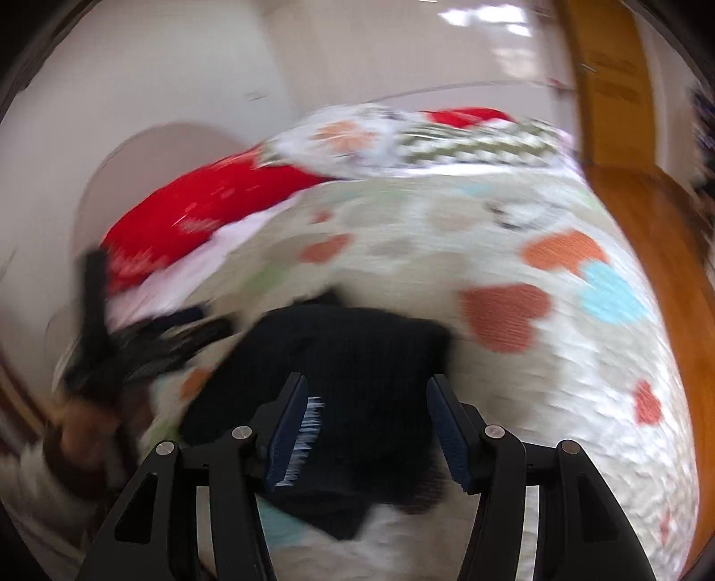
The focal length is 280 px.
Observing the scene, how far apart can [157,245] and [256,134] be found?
157.8cm

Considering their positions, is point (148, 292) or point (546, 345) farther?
point (148, 292)

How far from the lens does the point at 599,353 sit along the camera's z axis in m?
0.163

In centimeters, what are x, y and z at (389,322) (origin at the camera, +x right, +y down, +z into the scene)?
(2.1, 1.2, 23.0)

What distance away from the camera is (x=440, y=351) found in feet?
0.685

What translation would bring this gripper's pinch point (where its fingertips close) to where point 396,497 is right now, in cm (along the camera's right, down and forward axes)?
(1.9, 8.2, 1.3)

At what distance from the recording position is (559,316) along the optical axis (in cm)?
20.1

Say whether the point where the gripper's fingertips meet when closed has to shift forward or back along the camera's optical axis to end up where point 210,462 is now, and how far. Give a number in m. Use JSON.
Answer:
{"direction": "back", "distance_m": 0.070}

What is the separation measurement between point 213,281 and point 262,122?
1.980 meters

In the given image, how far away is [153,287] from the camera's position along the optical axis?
26.59 inches

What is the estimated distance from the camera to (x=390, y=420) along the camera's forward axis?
0.575 feet

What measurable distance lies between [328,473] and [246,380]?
0.361ft

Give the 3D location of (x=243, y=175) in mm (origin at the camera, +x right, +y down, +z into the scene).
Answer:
(-368, -401, 709)

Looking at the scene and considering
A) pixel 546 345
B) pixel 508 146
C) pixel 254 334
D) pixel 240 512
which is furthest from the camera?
pixel 508 146

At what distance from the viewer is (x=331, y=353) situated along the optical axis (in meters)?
0.219

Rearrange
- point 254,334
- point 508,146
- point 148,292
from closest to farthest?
point 254,334 < point 508,146 < point 148,292

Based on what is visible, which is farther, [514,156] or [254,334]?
[514,156]

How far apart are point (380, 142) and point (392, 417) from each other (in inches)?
29.69

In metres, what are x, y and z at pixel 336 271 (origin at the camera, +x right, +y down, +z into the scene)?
(-0.038, -0.049, 0.370)

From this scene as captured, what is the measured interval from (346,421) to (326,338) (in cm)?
7.6

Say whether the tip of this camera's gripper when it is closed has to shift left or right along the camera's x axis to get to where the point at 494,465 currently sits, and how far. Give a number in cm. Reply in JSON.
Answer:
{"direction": "right", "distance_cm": 3.5}

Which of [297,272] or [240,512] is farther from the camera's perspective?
[297,272]

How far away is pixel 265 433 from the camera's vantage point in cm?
7.6

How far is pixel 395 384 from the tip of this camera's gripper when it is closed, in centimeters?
6.8

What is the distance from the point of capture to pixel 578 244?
0.802 feet

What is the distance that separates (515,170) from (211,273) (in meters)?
0.694

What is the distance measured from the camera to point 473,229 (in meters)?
0.339
